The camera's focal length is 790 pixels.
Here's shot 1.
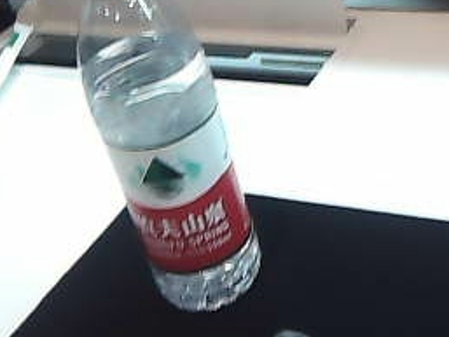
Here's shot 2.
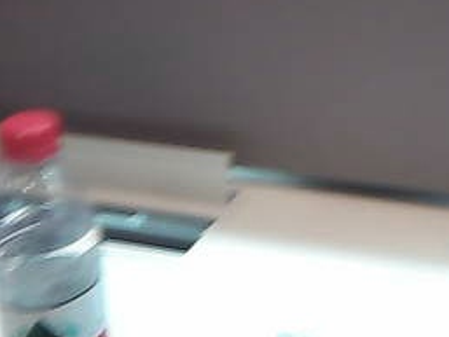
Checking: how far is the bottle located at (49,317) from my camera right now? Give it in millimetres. 489 millimeters.
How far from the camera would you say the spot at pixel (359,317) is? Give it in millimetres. 648 millimeters.
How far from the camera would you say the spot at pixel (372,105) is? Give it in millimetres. 744 millimeters.
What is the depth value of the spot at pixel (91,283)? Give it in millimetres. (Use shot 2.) 499 millimeters.
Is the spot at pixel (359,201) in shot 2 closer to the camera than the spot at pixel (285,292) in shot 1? Nope.
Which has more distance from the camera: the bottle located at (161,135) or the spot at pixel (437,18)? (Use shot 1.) The spot at pixel (437,18).
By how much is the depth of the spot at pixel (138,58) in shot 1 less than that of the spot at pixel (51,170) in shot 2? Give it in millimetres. 88 millimeters.
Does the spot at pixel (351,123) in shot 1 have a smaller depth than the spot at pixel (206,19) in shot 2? Yep.
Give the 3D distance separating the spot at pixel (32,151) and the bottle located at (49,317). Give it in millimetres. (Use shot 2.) 99 millimeters.
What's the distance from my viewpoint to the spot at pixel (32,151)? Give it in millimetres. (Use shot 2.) 459 millimeters.
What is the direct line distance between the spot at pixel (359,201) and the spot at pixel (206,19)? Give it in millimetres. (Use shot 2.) 238 millimeters.
